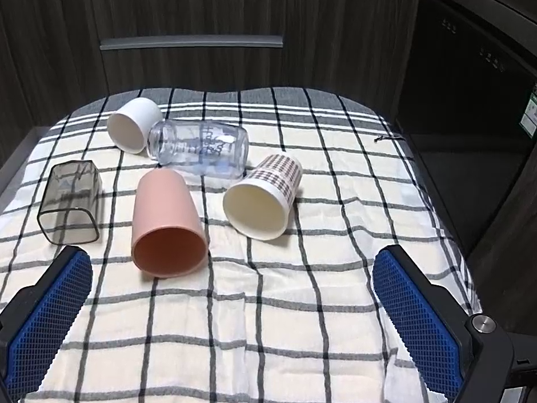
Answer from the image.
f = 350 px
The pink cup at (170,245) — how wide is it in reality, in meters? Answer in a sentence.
I'd put it at 0.066 m.
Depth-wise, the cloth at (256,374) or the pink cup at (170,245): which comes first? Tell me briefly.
Should be the cloth.
